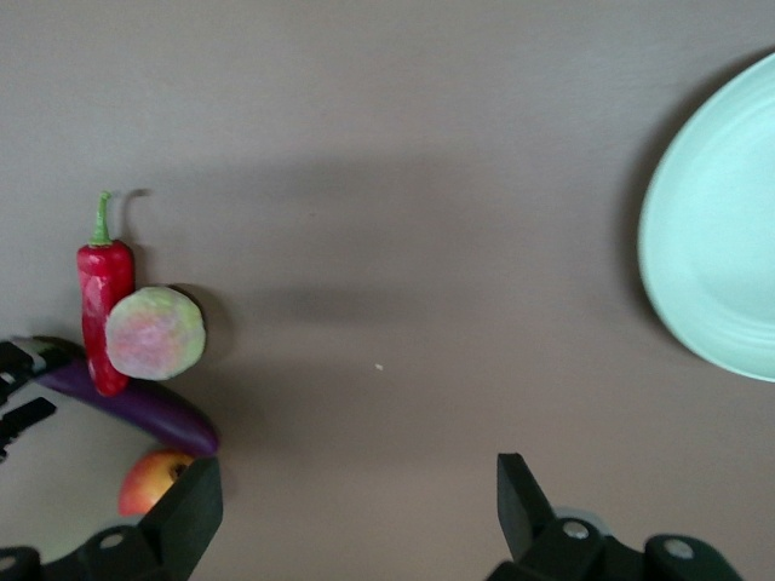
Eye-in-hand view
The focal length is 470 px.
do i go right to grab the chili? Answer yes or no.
No

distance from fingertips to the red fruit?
35.2 centimetres

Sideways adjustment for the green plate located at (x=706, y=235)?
Right by 23.1 centimetres

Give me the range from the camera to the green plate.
32.2 centimetres

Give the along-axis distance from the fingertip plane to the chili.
22.8 centimetres

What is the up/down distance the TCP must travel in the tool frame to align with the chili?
Up by 5.8 centimetres

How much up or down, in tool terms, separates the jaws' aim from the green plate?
Up by 8.0 centimetres

